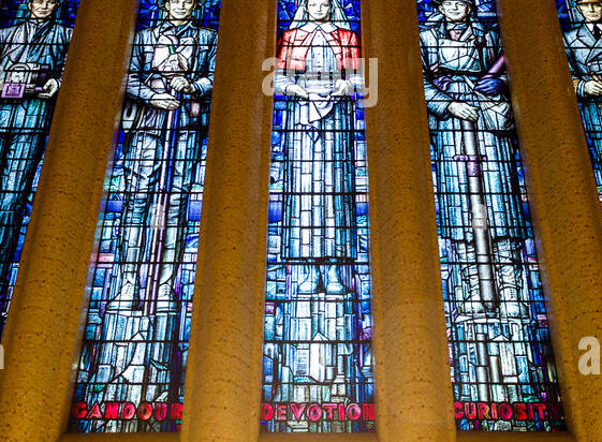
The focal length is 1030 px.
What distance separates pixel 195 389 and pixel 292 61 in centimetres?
301

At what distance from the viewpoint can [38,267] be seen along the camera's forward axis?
6735 millimetres

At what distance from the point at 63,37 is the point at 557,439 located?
16.6 feet

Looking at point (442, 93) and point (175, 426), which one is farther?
point (442, 93)

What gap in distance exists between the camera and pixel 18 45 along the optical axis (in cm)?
855

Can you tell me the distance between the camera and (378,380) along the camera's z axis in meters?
6.63

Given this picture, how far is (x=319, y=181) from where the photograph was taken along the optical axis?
761 centimetres

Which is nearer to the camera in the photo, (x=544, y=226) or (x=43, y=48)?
(x=544, y=226)

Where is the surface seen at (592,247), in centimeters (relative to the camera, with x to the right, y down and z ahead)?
(194, 17, 684)

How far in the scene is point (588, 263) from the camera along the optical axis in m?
6.79

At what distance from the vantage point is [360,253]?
7.27m

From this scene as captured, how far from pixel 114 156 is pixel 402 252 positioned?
242cm

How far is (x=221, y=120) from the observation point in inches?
292

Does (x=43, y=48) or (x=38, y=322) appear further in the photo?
(x=43, y=48)

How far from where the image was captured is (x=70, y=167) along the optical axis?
7.21 m

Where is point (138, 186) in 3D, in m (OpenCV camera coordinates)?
(-1.20, -0.26, 7.62)

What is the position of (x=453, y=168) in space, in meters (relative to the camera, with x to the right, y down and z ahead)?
(1.14, -0.39, 7.68)

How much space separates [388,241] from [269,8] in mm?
2528

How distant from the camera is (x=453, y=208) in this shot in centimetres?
747

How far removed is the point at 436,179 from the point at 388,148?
1.82 feet

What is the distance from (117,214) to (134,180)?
32 centimetres
